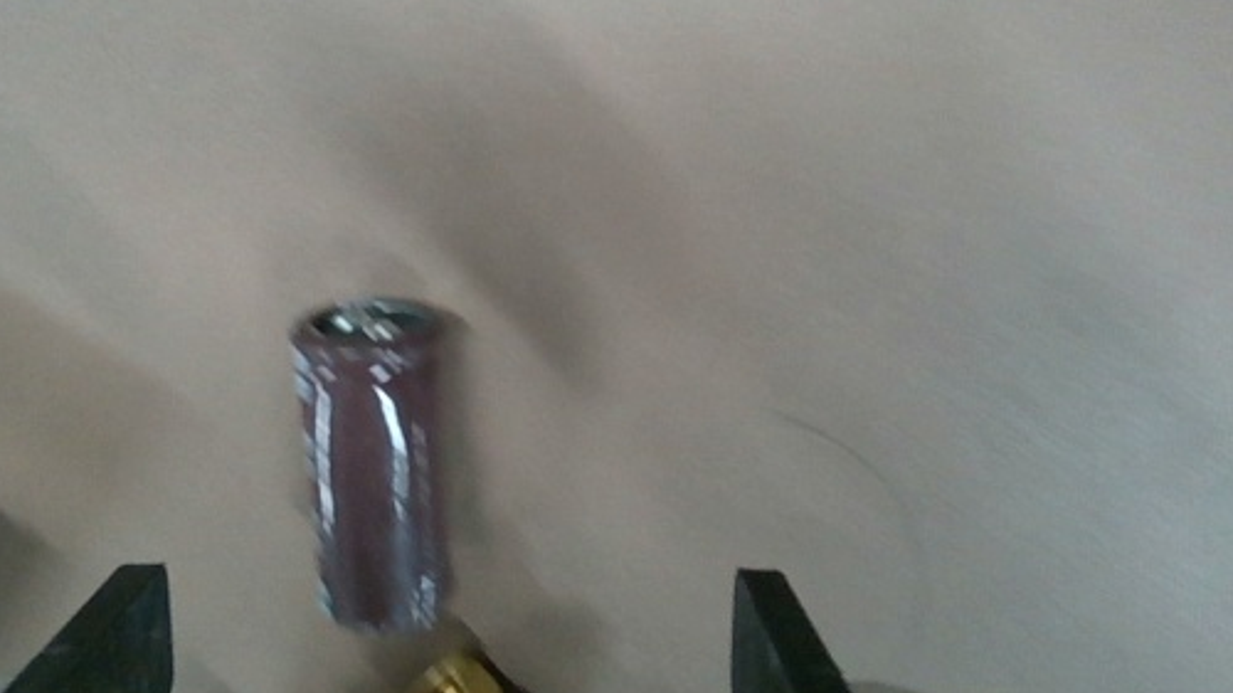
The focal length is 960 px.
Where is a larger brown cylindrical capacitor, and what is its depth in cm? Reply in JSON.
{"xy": [368, 358], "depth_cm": 17.7}
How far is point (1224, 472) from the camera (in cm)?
18.5
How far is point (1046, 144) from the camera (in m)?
0.174
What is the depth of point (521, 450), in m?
0.206
